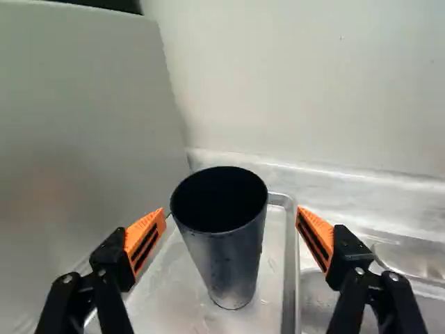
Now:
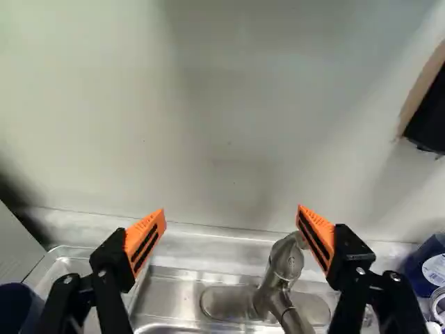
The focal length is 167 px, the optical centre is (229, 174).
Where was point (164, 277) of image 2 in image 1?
hidden
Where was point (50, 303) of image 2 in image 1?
on the gripper
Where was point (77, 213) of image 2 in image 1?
[222, 152]
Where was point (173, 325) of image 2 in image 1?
hidden
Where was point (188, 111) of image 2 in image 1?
out of view
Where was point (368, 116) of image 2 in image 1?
out of view
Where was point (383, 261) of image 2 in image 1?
out of view
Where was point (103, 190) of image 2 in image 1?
[259, 120]
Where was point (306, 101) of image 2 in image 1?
out of view
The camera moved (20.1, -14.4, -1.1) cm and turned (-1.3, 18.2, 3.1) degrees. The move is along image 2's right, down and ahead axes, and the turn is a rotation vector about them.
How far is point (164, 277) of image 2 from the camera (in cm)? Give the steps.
Match in image 1: hidden, so can't triangulate
Depth ≈ 37.1 cm
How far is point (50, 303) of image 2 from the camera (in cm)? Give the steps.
Match in image 1: it moves with the camera, so can't triangulate
Depth ≈ 8.7 cm
